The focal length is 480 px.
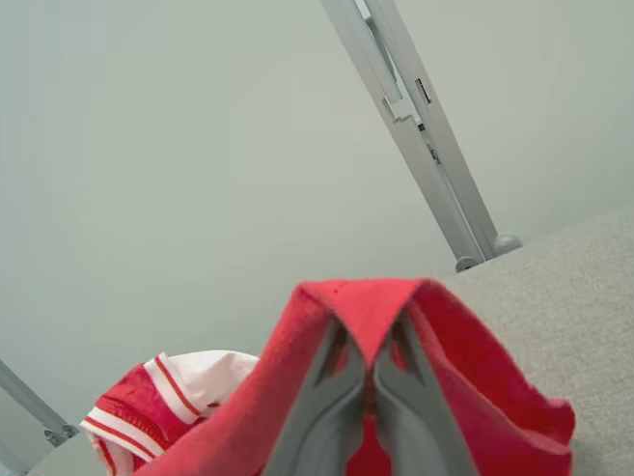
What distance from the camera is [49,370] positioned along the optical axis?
1.049 meters

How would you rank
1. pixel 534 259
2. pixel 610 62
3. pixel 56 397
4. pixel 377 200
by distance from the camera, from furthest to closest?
pixel 56 397
pixel 377 200
pixel 610 62
pixel 534 259

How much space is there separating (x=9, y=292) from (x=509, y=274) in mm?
967

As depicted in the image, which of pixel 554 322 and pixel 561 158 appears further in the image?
pixel 561 158

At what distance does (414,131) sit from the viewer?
0.668 meters

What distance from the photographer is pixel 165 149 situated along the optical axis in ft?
2.498

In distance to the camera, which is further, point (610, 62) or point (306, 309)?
point (610, 62)

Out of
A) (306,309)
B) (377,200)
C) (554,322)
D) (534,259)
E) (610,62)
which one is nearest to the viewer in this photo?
(306,309)

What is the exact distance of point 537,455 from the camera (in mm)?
167

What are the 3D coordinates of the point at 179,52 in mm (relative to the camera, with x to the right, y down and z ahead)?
(-189, -255, 694)

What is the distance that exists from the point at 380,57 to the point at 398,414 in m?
0.630

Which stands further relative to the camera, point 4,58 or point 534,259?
point 4,58

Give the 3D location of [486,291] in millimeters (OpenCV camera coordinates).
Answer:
(137, 43, 373)

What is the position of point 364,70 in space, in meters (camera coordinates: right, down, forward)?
(0.065, -0.222, 0.648)

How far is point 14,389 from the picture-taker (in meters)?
1.091

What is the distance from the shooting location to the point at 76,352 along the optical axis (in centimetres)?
100.5

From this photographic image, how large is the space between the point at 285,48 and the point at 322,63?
0.054 metres

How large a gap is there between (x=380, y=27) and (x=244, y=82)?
0.200 metres

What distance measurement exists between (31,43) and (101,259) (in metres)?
0.354

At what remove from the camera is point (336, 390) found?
0.078 m

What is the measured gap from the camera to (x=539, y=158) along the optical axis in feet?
2.107

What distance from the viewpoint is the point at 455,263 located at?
0.732 meters

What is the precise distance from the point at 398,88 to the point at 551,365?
0.476m
